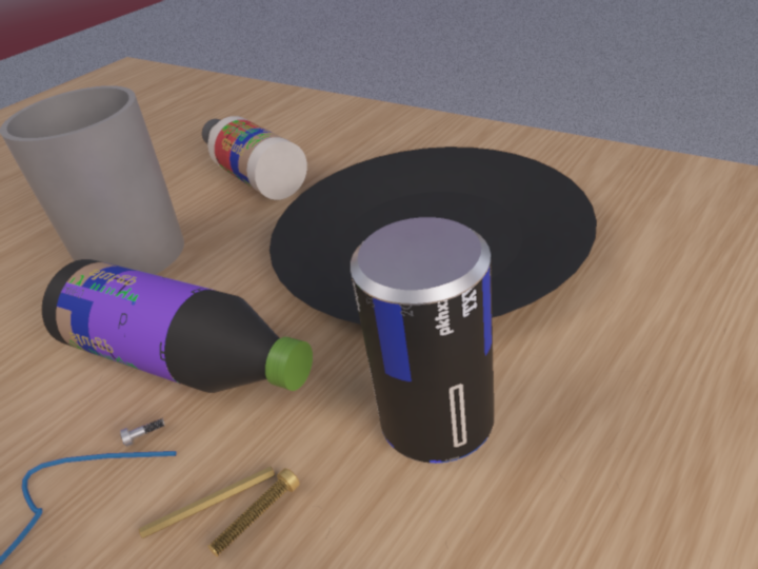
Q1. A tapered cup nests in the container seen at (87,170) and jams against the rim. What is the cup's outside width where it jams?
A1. 89 millimeters

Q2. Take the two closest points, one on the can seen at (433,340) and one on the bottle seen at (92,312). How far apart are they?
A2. 47 millimeters

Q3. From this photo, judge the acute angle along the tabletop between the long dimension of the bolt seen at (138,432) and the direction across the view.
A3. 26 deg

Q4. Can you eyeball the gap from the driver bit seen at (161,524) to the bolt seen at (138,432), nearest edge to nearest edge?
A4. 60 millimeters

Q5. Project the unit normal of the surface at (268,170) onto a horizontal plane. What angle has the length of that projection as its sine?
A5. 90 deg

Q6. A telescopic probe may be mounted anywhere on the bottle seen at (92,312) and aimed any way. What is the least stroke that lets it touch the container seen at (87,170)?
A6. 33 millimeters

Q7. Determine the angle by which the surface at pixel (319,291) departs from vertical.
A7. 71 deg

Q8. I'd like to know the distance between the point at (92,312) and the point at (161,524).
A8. 148 millimeters

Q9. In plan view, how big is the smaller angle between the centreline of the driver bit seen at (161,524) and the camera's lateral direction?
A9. 26 deg

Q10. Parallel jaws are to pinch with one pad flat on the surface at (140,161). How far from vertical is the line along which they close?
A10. 88 deg

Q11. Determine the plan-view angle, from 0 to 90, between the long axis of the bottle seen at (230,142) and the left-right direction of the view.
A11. 51 deg

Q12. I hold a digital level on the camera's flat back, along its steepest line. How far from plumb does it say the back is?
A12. 38 deg

